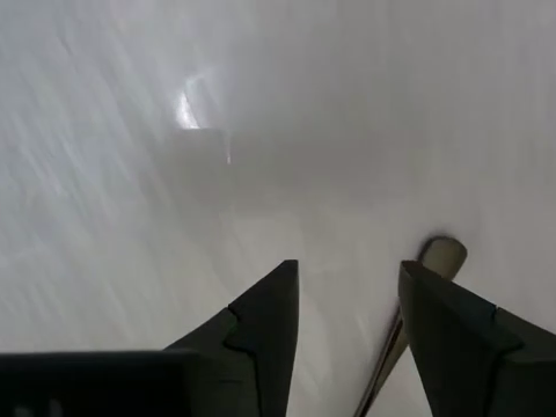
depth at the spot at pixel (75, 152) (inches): 6.6
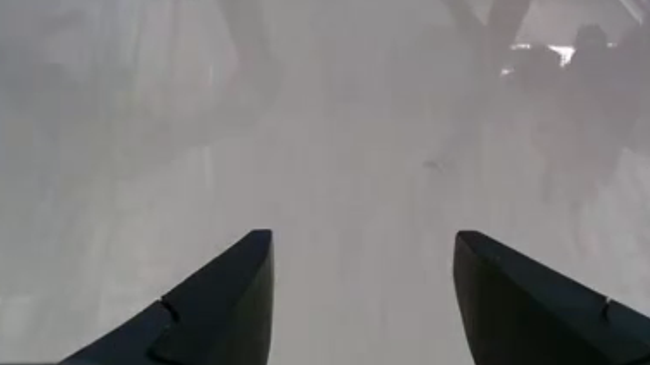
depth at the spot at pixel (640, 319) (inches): 2.8
